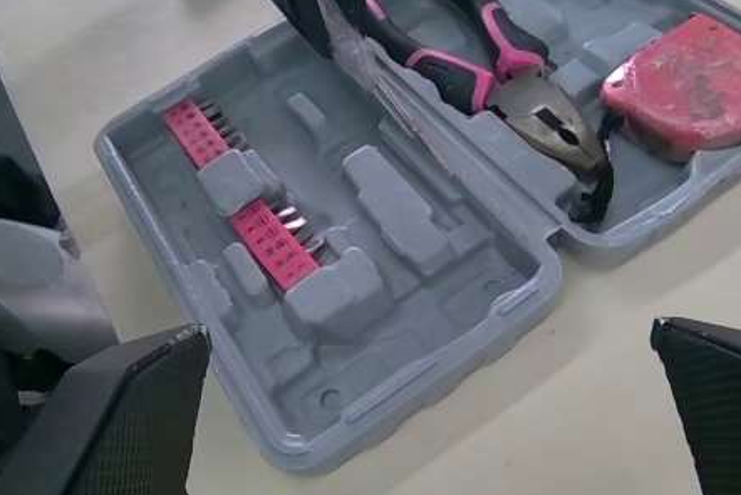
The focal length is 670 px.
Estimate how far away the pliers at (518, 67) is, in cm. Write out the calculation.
Real span ≈ 4.0 cm
Opposite edges: (480, 112), (540, 42)
Apparent span = sqrt((540 - 480)^2 + (112 - 42)^2) = 92 px
Distance = focal length * real span / apparent span = 670 * 4.0 / 92 = 29.1 cm
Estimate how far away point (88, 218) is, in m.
0.312
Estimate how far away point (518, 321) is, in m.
0.218
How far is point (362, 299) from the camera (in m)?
0.238
